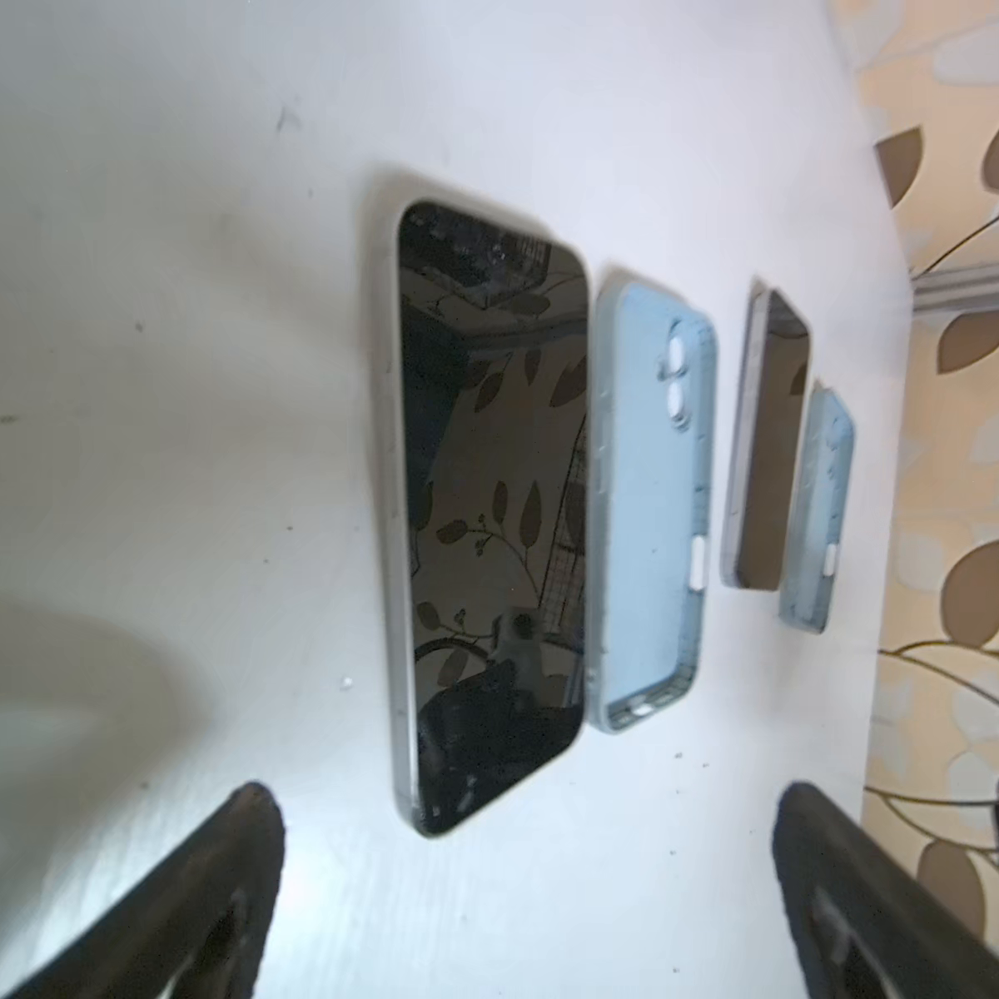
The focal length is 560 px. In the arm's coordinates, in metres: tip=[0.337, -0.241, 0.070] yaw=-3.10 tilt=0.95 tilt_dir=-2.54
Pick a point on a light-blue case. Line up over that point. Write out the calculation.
Light-blue case: at (652, 449)
Where the gripper would land: (343, 732)
Error right in the picture ≈ 0.127 m
Error up in the picture ≈ 0.067 m
Picture right, in the arm's axes = (cos(yaw), sin(yaw)) = (cos(-3.10), sin(-3.10)) = (-0.999, -0.042)
Picture up, in the arm's axes = (-sin(yaw), cos(yaw)) = (0.042, -0.999)
Move = error right × picture right + error up × picture up = 0.127 × (-0.999, -0.042) + 0.067 × (0.042, -0.999) = (-0.124, -0.072) m
Target = tip + move = (0.337, -0.241) + (-0.124, -0.072) = (0.213, -0.313) m
Distance to move = √((-0.124)² + (-0.072)²) = 0.143 m
Lined up before the move (within 0.02 m)? 0.143 ≥ 0.02, so no
